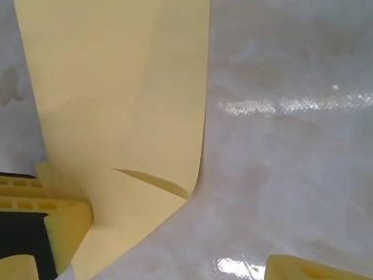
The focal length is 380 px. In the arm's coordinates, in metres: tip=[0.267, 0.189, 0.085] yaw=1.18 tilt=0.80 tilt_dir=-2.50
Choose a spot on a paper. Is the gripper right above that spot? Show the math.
Paper: pixel (121, 79)
Going straight down, the gripper lands at: (278, 208)
Error right in the picture ≈ -0.084 m
Error up in the picture ≈ 0.055 m
Picture right, in the arm's axes = (cos(yaw), sin(yaw)) = (cos(1.18), sin(1.18)) = (0.381, 0.925)
Picture up, in the arm's axes = (-sin(yaw), cos(yaw)) = (-0.925, 0.381)
Move = error right × picture right + error up × picture up = -0.084 × (0.381, 0.925) + 0.055 × (-0.925, 0.381) = (-0.083, -0.057) m
Goal = tip + move = (0.267, 0.189) + (-0.083, -0.057) = (0.184, 0.132) m
Length of the move = √((-0.083)² + (-0.057)²) = 0.101 m
Lined up (within 0.02 m)? 0.101 ≥ 0.02, so no
